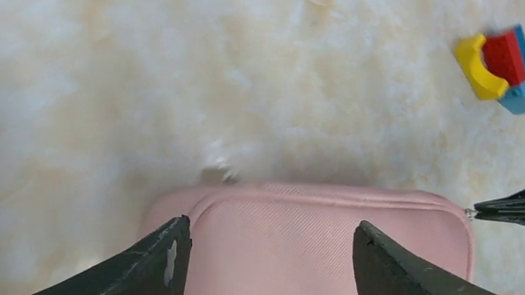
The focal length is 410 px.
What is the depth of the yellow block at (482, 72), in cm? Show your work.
True size ≈ 7.9 cm
Opposite edges: (466, 39), (495, 98)
Size in the image = √((495 − 466)² + (98 − 39)²) = 66 px
Depth = focal length × true size ÷ size in the image = 410 × 7.9 ÷ 66 = 49.1 cm
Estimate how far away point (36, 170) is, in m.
0.254
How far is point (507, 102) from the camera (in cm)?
50.5
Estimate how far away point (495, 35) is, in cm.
50.8
